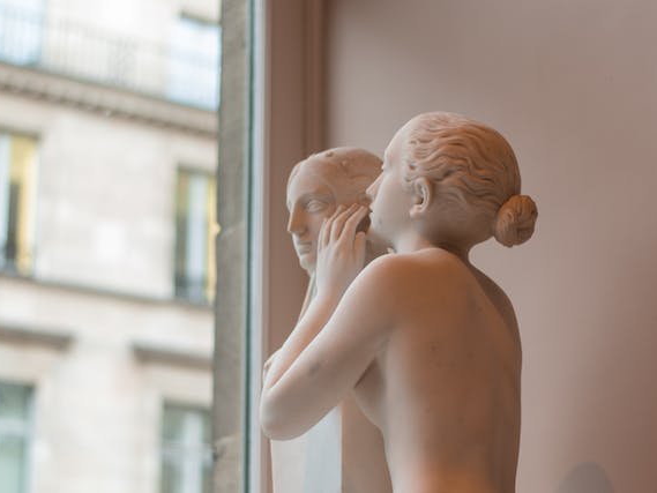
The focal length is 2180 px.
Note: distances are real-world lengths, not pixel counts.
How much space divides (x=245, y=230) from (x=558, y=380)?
105 cm

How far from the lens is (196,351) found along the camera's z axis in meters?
7.57

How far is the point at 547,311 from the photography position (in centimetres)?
371

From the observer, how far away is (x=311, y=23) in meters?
4.66

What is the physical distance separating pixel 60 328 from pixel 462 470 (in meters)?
4.43

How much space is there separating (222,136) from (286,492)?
152 cm

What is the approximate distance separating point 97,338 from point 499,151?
457cm

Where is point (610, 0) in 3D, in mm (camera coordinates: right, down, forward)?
(484, -422, 3744)

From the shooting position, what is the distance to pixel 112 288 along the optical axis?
770 centimetres

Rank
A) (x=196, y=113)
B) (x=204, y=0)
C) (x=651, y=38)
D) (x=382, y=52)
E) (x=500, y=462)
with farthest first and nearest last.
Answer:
(x=196, y=113) → (x=204, y=0) → (x=382, y=52) → (x=651, y=38) → (x=500, y=462)

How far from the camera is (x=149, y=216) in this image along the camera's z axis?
7.92m

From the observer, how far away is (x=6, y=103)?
626cm

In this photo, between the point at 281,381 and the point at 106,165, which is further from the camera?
the point at 106,165

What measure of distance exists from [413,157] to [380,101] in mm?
1308

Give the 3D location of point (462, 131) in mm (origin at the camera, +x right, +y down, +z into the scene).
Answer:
(189, -163, 3077)

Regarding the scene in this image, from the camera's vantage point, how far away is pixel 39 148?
694 cm

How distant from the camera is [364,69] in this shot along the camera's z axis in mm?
4494

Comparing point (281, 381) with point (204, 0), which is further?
point (204, 0)

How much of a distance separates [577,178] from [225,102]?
3.97 ft

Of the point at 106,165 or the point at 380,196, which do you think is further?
the point at 106,165

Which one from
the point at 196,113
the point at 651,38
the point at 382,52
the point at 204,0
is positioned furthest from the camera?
the point at 196,113

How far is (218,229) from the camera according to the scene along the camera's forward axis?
15.4 ft

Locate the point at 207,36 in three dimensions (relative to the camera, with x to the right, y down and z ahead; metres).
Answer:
(-0.33, -0.57, 5.90)
